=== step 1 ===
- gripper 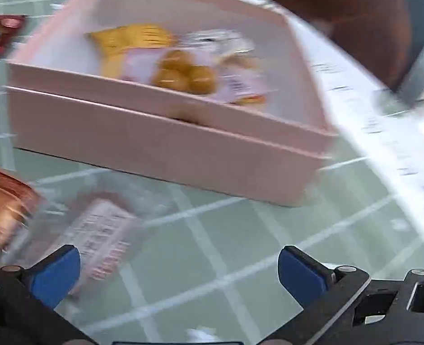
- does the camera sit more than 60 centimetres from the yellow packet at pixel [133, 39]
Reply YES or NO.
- NO
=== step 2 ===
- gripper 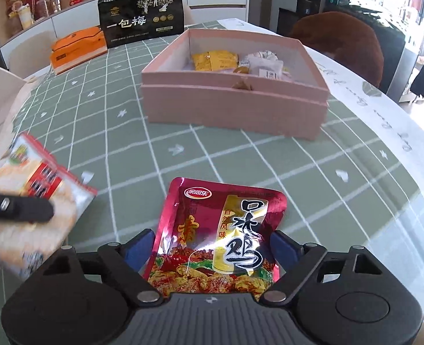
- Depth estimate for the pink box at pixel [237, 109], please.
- 21.7 centimetres
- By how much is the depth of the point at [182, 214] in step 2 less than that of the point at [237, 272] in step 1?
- 4.6 centimetres
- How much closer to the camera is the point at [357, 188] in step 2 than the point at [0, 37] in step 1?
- 7.3 centimetres
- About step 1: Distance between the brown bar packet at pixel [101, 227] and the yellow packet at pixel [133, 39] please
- 17.8 centimetres
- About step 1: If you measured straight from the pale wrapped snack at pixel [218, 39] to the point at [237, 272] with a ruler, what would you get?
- 21.4 centimetres
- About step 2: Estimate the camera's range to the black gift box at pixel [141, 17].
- 46.0 centimetres
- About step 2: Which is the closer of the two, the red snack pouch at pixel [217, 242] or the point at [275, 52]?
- the red snack pouch at pixel [217, 242]
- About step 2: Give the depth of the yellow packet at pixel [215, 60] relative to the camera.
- 30.4 centimetres
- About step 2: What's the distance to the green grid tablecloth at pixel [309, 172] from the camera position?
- 19.9 centimetres
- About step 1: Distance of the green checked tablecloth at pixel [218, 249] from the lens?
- 19.7 centimetres
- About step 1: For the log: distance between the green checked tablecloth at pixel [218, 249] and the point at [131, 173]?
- 7.4 centimetres
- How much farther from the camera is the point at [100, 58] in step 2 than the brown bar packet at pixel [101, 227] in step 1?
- 24.0 centimetres
